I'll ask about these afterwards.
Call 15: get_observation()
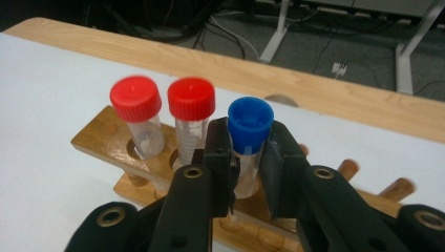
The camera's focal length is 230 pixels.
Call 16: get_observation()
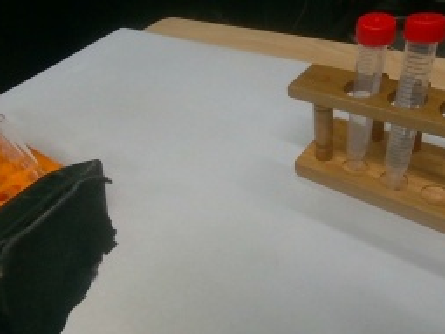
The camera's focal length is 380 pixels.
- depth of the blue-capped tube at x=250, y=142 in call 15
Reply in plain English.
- The blue-capped tube at x=250, y=142 in call 15 sits about 8.2 cm away.
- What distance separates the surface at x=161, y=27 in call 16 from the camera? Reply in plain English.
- 67.0 cm or so.
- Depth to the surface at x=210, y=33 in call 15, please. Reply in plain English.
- Depth: 163.6 cm.
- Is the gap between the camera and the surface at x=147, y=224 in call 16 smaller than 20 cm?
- No
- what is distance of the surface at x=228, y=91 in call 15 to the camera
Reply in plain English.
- Somewhere near 29.3 cm.
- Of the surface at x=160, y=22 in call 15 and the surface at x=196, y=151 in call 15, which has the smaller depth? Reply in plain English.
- Looks like the surface at x=196, y=151 in call 15.
